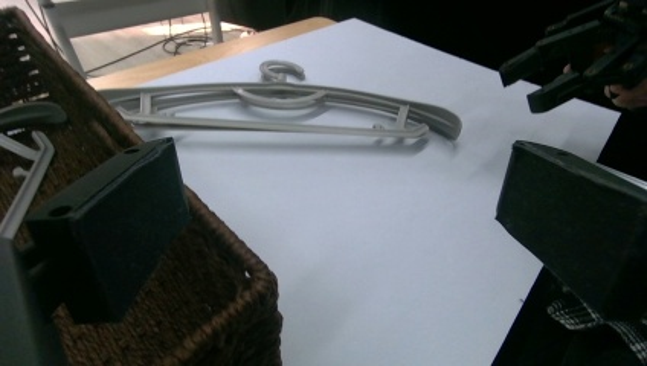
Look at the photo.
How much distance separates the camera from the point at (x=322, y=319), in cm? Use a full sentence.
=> The camera sees the point at (x=322, y=319) at a depth of 23.3 centimetres.
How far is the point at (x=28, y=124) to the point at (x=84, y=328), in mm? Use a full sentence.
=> In the real scene, the point at (x=28, y=124) and the point at (x=84, y=328) are separated by 247 millimetres, point to point.
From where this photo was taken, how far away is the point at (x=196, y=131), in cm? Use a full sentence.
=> From the viewpoint of this photo, the point at (x=196, y=131) is 37.9 centimetres away.
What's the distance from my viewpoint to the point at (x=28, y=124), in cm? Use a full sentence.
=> From the lens, the point at (x=28, y=124) is about 33.5 centimetres away.
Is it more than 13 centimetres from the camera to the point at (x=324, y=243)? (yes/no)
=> Yes
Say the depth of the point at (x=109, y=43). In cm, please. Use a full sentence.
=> The depth of the point at (x=109, y=43) is 201.9 centimetres.
